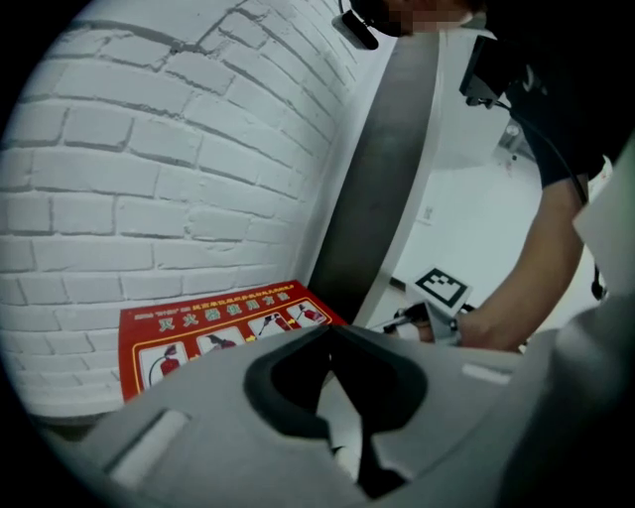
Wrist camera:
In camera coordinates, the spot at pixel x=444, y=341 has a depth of 0.100 m.
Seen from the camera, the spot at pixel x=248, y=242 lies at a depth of 0.328 m.
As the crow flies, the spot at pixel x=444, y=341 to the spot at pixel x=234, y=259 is 0.380 m.
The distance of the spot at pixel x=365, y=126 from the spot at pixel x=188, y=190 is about 0.515 m.
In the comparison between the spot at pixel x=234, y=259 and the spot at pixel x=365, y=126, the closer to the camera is the spot at pixel x=234, y=259.
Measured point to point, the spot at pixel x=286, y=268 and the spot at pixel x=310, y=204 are 0.207 m apart.
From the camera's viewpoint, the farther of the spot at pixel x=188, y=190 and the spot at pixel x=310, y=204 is the spot at pixel x=310, y=204.
